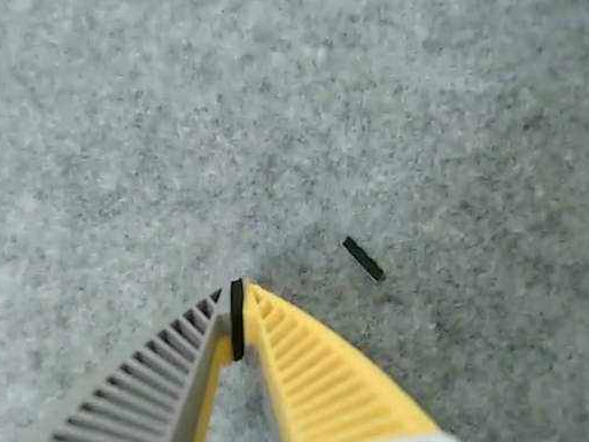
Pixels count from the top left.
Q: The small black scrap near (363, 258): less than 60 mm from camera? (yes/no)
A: no
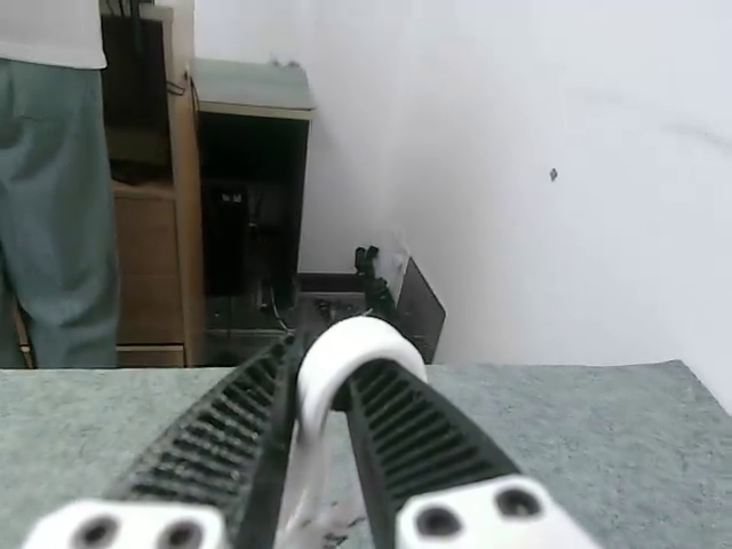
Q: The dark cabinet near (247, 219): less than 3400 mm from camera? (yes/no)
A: yes
